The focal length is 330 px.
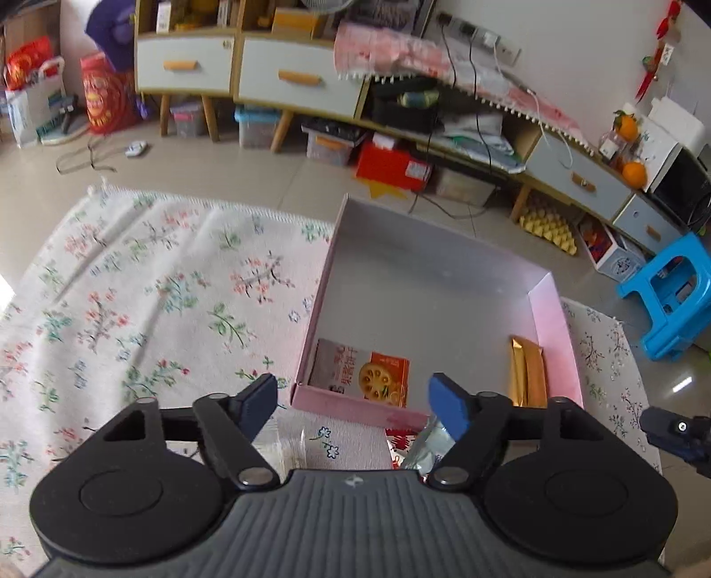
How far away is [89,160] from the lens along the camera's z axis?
787 millimetres

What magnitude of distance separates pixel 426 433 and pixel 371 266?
176mm

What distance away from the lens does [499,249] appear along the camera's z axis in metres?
0.323

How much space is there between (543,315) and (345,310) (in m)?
0.221

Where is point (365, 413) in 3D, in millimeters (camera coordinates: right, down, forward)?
(8, 71, 203)

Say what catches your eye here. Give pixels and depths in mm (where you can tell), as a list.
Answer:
- gold packet (528,373): 276 mm
- red box (391,166): 951 mm
- orange-and-grey biscuit packet (362,371): 234 mm
- long low cabinet (293,75): 740 mm
- blue plastic stool (670,293)
- pink open box (355,407): 199 mm

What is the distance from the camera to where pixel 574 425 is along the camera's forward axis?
7.6 cm

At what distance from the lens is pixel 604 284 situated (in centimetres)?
104.8

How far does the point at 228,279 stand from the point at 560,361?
32.1cm

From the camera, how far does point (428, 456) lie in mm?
175

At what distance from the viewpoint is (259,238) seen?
0.302 m

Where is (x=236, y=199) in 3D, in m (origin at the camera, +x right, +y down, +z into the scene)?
(-0.309, -0.273, 0.816)

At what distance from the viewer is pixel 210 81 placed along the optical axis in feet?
2.478

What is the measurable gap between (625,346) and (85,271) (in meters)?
0.675

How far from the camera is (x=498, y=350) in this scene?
0.300m

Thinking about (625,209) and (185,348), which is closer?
(185,348)

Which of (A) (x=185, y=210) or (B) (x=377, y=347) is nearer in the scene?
(B) (x=377, y=347)

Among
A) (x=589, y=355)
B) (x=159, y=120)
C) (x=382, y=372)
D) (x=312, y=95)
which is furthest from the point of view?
(x=159, y=120)
